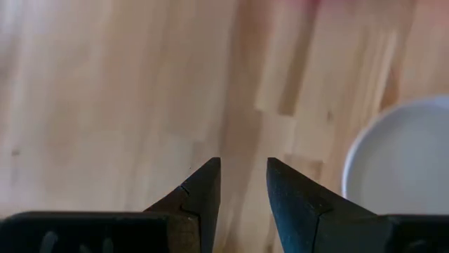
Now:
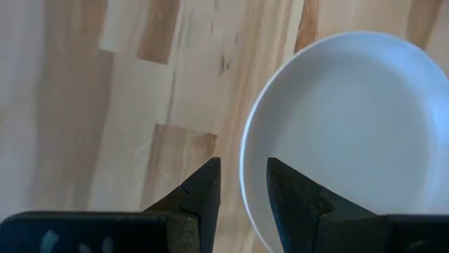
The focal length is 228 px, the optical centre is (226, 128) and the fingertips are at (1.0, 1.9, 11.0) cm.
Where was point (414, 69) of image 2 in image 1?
out of view
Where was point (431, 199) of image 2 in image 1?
out of view
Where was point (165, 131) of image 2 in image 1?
[291, 159]
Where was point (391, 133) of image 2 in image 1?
out of view
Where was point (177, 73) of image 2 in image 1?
[300, 122]
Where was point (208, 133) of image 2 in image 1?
[318, 161]
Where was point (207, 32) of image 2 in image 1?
[319, 94]
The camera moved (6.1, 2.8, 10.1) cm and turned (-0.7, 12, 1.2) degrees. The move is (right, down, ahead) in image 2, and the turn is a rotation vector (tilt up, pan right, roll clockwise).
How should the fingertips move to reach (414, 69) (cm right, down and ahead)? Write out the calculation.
Same point in image 1: out of view, so can't triangulate
Depth by eye: about 18.3 cm
Right of the camera: about 15.4 cm
Down from the camera: about -4.8 cm
From the fingertips = (right, down, depth) - fingertips = (15.4, -4.8, 18.3) - (1.0, 1.9, 11.0) = (14.4, -6.7, 7.3) cm
Between the fingers? no
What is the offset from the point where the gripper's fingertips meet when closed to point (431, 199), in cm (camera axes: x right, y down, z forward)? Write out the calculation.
Same point in image 1: out of view, so can't triangulate
Depth by eye: about 19.9 cm
Right of the camera: about 18.2 cm
Down from the camera: about 6.3 cm
From the fingertips = (right, down, depth) - fingertips = (18.2, 6.3, 19.9) - (1.0, 1.9, 11.0) = (17.2, 4.4, 8.9) cm
Between the fingers? no
